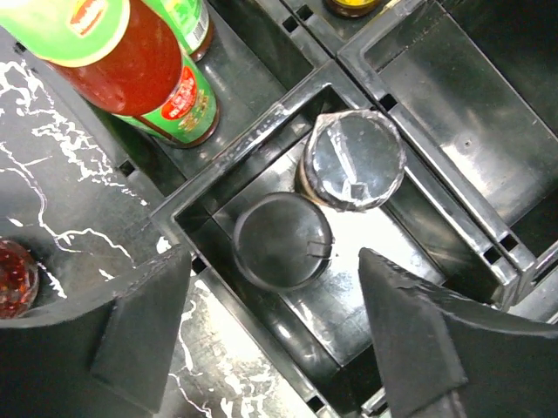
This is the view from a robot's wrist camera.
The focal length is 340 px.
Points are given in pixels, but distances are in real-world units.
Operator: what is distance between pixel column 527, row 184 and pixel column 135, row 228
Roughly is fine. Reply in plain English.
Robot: Straight-line distance, pixel column 527, row 184 to pixel column 135, row 228: 28 cm.
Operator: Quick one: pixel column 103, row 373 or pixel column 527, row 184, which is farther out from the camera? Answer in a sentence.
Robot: Comparing how far pixel column 527, row 184 and pixel column 103, row 373 are from the camera, the farther is pixel column 527, row 184.
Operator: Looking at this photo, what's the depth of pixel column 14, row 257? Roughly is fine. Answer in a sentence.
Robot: Pixel column 14, row 257 appears at a camera distance of 24 cm.
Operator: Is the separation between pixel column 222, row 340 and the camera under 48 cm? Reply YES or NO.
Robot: YES
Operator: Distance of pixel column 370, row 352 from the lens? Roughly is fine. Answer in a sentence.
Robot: Relative to the camera, pixel column 370, row 352 sits at a depth of 23 cm.
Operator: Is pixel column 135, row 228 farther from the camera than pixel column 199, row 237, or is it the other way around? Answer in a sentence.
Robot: Between pixel column 199, row 237 and pixel column 135, row 228, the one that lies farther from the camera is pixel column 135, row 228.
